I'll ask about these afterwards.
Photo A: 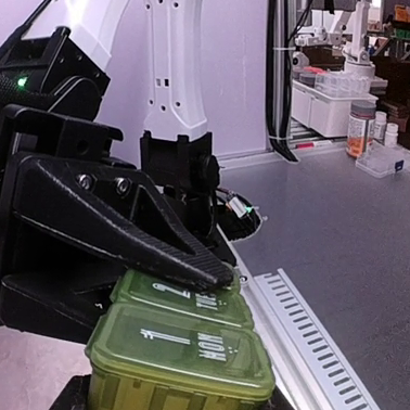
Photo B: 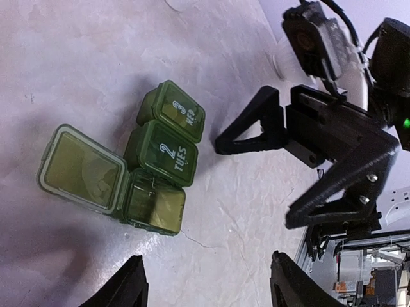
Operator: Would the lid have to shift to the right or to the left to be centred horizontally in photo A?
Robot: Right
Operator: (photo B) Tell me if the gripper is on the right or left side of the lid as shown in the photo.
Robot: Right
